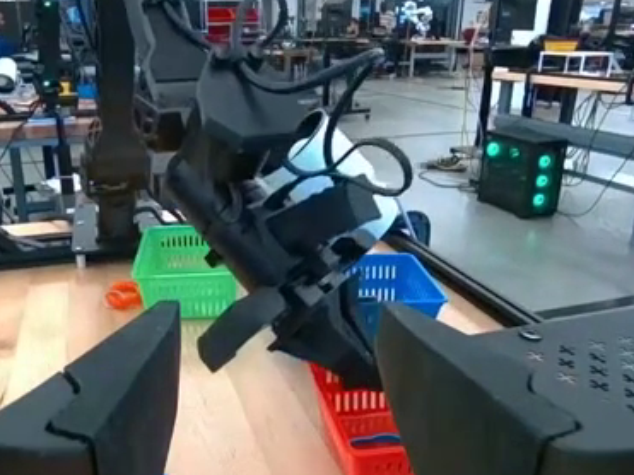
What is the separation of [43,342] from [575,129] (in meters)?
3.56

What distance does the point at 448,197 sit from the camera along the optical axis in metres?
3.93

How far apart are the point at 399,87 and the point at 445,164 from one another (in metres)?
1.56

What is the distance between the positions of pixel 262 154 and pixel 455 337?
263 mm

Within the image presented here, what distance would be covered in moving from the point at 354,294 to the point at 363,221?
0.06 meters

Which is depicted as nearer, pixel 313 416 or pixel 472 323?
pixel 313 416

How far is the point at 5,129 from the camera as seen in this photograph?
1677 mm

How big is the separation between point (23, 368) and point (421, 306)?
0.36 metres

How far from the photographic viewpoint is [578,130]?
11.403 ft

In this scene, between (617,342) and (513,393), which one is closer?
(513,393)

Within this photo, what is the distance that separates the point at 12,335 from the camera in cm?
52.2

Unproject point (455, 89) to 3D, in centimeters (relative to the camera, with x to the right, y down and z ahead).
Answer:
(128.0, -140.3, 548.5)

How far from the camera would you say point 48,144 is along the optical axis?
1761 mm

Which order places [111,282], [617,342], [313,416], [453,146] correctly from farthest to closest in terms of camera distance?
[453,146] → [111,282] → [313,416] → [617,342]

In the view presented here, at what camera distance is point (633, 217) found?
11.909 ft

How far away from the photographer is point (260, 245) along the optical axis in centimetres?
36.8

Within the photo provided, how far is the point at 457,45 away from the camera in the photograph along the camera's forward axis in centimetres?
512.3

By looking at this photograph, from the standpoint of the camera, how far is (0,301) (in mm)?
585

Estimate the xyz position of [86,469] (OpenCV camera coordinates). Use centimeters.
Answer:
(-2.3, 2.3, 5.3)

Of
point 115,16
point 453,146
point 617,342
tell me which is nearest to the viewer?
point 617,342

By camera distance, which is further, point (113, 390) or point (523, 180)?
point (523, 180)

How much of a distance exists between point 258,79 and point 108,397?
0.29 m

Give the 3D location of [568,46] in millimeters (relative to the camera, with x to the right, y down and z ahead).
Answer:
(1397, -1079, 3356)
